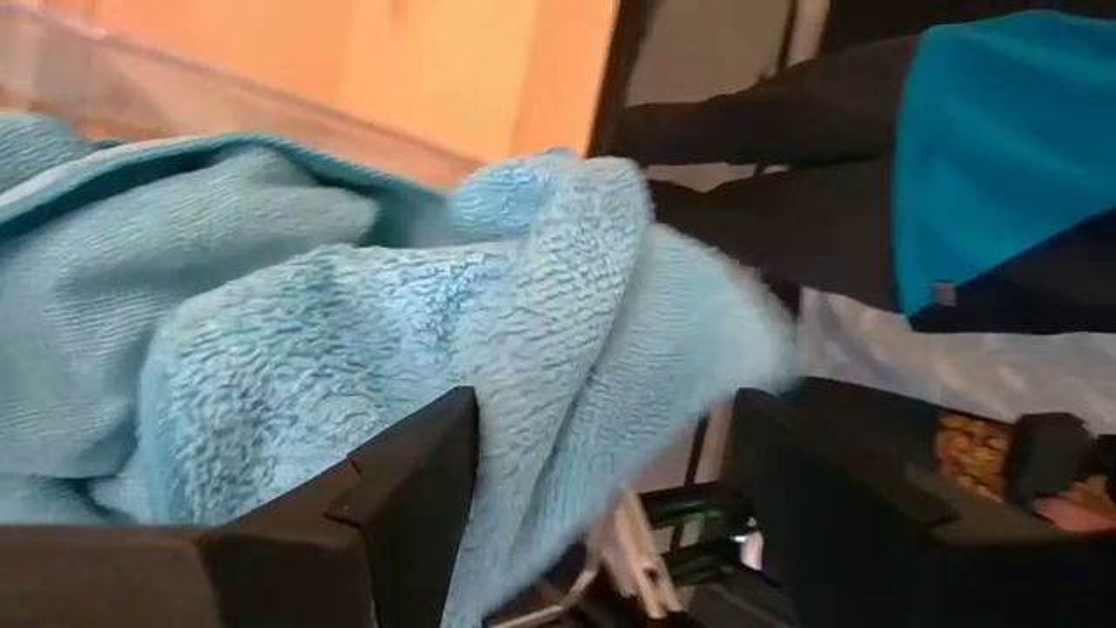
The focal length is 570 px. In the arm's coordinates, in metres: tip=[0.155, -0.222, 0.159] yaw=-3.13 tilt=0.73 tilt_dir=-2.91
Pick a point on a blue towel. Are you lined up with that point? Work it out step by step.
Blue towel: pixel (520, 293)
Where the gripper would land if it went straight down: (578, 403)
Error right in the picture ≈ -0.011 m
Error up in the picture ≈ 0.023 m
Picture right, in the arm's axes = (cos(yaw), sin(yaw)) = (cos(-3.13), sin(-3.13)) = (-1.000, -0.012)
Picture up, in the arm's axes = (-sin(yaw), cos(yaw)) = (0.012, -1.000)
Move = error right × picture right + error up × picture up = -0.011 × (-1.000, -0.012) + 0.023 × (0.012, -1.000) = (0.011, -0.023) m
New position = tip + move = (0.155, -0.222) + (0.011, -0.023) = (0.166, -0.245) m
Distance to move = √(0.011² + (-0.023)²) = 0.025 m
Lined up (within 0.02 m)? 0.025 ≥ 0.02, so no
